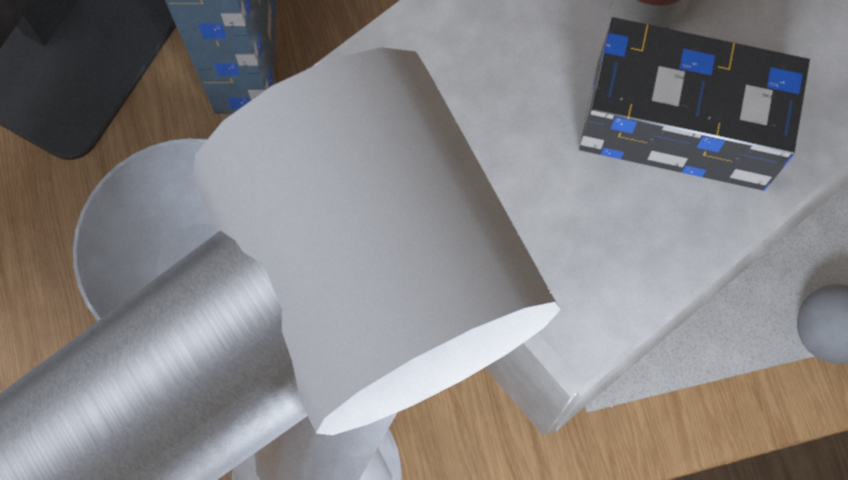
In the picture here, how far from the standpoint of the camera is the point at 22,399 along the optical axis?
495 mm

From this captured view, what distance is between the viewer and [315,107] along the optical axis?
463 mm

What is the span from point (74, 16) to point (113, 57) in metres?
0.06

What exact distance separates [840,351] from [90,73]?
0.70m

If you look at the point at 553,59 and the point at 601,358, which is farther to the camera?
the point at 553,59

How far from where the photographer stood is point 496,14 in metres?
0.94

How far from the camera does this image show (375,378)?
44.2 centimetres

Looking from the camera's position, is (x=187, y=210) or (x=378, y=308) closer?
(x=378, y=308)

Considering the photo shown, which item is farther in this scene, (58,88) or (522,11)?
(58,88)

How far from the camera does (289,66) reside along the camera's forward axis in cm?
116.7

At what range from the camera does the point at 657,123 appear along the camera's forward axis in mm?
837

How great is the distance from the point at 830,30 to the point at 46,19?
2.202 feet

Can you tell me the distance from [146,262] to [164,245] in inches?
0.85

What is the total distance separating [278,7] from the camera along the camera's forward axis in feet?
3.88

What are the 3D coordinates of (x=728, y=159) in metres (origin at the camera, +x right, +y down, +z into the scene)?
(0.207, -0.055, 0.866)

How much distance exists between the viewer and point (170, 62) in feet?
3.83

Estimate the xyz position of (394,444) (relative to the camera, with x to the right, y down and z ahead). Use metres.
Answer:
(-0.024, 0.167, 1.040)
